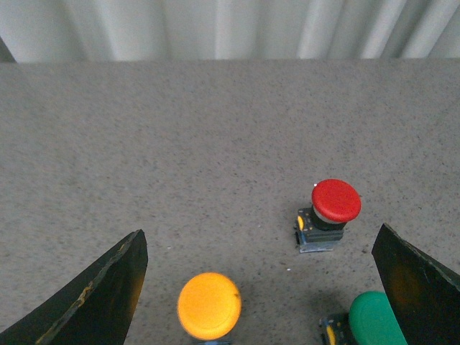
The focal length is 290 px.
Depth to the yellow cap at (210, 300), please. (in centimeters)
17.3 cm
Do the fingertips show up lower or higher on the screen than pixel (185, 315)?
Higher
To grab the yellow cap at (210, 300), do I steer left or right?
Left
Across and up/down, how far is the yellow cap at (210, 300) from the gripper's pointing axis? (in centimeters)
Left by 2.2 cm / down by 8.4 cm
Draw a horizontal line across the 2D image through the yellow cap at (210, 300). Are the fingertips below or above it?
Above
